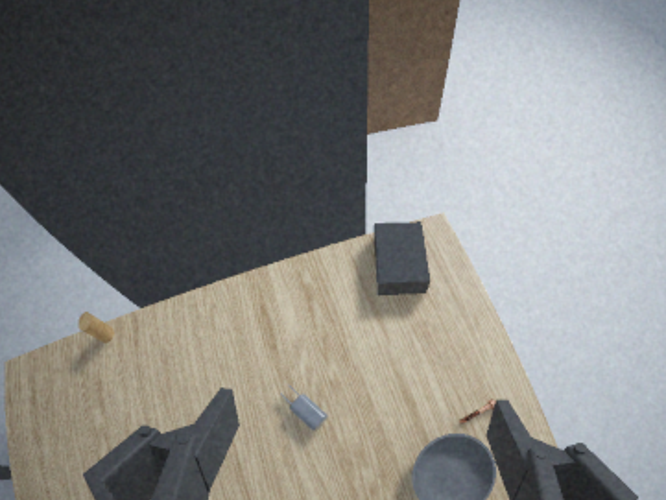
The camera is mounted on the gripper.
Q1. At what distance from the camera does the bolt at pixel (478, 412) appear?
A1. 337 mm

Q2. Tell me the distance between the camera and the bowl at pixel (454, 475).
A2. 309 mm

Q3. Could you estimate how far the block at pixel (401, 259) is from the camera?
A3. 411 mm

Q4. Camera distance of the charger at pixel (307, 412)?
A4. 342 mm

Q5. Which of point (320, 148) and the cylinder at pixel (95, 327) is the camera farther from?
A5. Point (320, 148)

Q6. From the viewpoint of this shot, is point (580, 349) under 2000 mm away? Reply YES or NO.
A6. YES

Q7. How far does point (392, 377) lie from the point of view of this shot?
A7. 375 mm

Q8. Between point (294, 11) and point (589, 76), what's closest to the camera?
A8. Point (294, 11)

